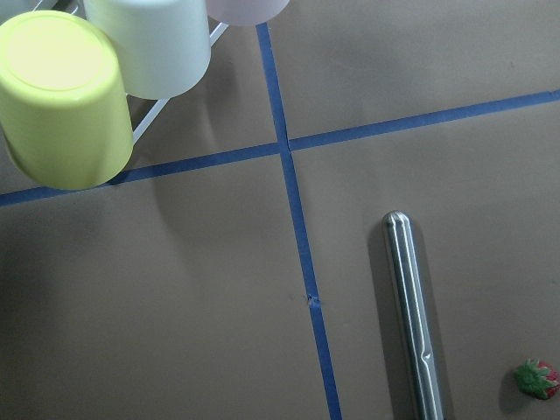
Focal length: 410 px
How much distance lies between pixel 75,124 and pixel 469,179, point to point?
a) 458 mm b) 300 mm c) 699 mm d) 1067 mm
Answer: b
How far off is pixel 119,270 from whoever took this picture?
a) 73 mm b) 159 mm c) 344 mm d) 34 mm
Answer: c
the depth at pixel 75,124?
a) 205 mm b) 109 mm
Answer: a
Give me the depth of pixel 178,191.
a) 152 mm b) 229 mm c) 344 mm
Answer: c
Please determine how far apart pixel 306,206 and pixel 178,191 are.
a) 165 mm b) 110 mm
Answer: b
